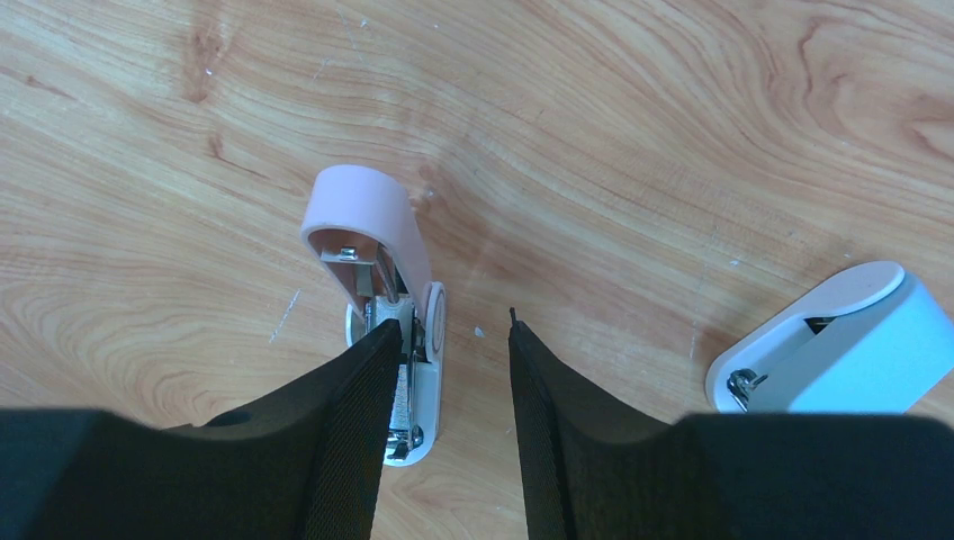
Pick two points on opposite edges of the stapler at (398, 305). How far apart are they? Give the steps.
True size ≈ 3.4 cm
Edge pixels: (344, 325), (443, 289)
Size in the image = √((443 − 344)² + (325 − 289)²) = 105 px
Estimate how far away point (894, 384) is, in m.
0.124
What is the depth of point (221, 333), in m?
0.179
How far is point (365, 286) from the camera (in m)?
0.130
